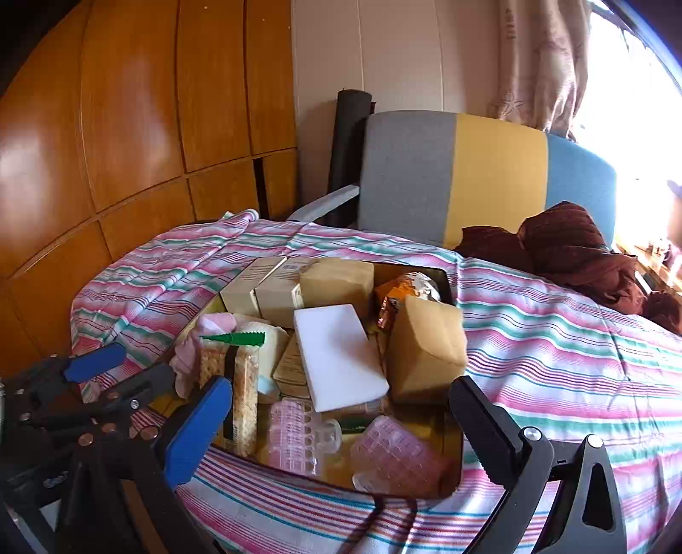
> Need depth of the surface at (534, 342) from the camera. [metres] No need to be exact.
About 0.26 metres
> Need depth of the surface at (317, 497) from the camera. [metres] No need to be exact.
About 0.16 metres
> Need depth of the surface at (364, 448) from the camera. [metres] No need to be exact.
About 0.16 metres
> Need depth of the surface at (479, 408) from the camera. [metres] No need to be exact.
About 0.08 metres
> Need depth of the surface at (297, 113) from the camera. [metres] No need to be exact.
About 1.20 metres
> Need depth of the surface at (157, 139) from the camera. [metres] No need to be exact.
About 0.60 metres
